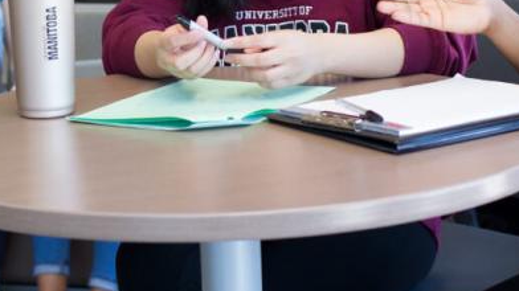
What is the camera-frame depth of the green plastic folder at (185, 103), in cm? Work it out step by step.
Opposite edges: (70, 119), (331, 88)
Actual span across the line of sight ≈ 33.7 cm
Span in pixels = √((331 − 70)² + (119 − 88)²) = 263 px
Focal length ≈ 1340 px
Distance = focal length × actual span / span in pixels = 1340 × 33.7 / 263 = 171.7 cm
